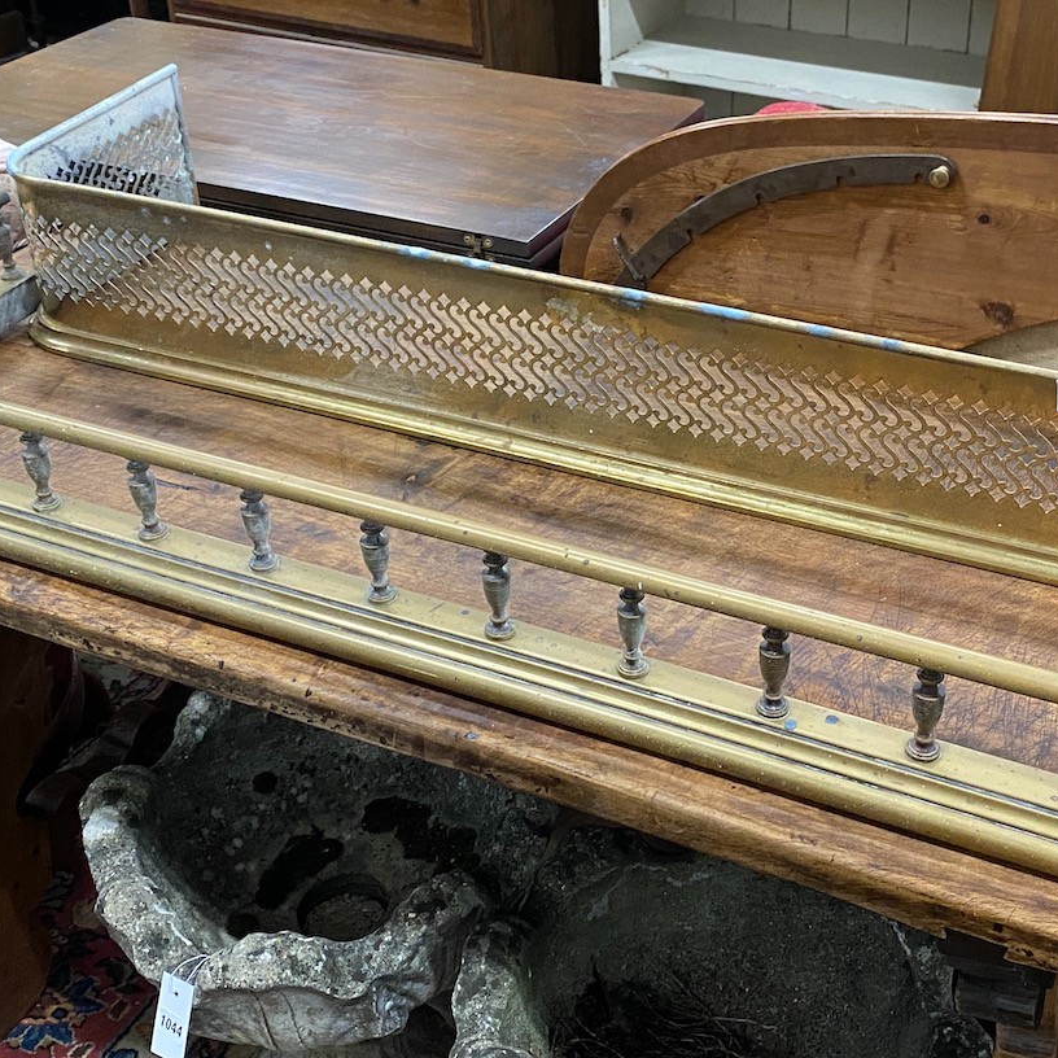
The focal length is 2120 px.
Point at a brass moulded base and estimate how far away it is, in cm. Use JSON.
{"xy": [626, 704], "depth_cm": 161.4}
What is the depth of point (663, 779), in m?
1.59
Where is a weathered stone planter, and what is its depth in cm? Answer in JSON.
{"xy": [298, 874], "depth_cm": 235.0}
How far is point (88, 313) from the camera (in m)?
2.08
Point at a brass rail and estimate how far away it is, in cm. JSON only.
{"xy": [577, 559], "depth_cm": 157.1}
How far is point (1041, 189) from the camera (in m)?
1.83
